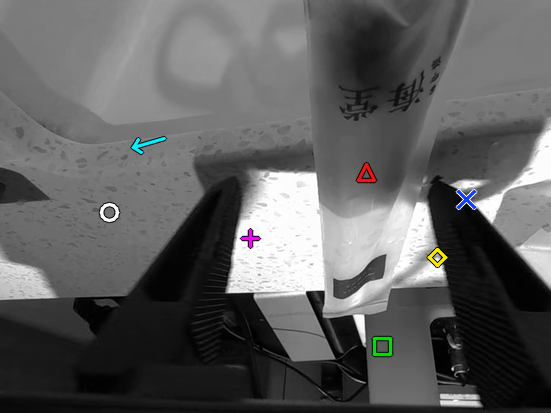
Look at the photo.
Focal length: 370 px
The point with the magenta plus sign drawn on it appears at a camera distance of 0.178 m.
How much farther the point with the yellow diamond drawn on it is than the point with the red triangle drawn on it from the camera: 0.077 m.
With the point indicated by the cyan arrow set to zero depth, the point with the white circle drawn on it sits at 0.024 m.
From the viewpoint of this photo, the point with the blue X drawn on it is 0.106 m away.
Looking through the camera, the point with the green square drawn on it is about 0.264 m away.
